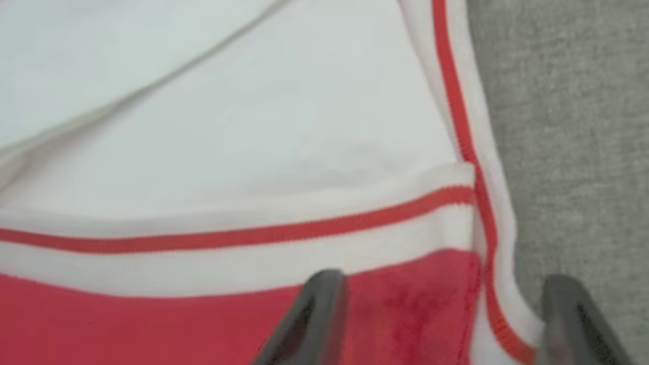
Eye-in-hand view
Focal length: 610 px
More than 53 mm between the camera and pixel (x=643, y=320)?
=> Yep.
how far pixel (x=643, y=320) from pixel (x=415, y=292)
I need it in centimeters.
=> 4.4
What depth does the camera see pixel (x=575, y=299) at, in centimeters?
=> 9.3
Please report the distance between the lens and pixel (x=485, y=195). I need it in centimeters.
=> 11.2
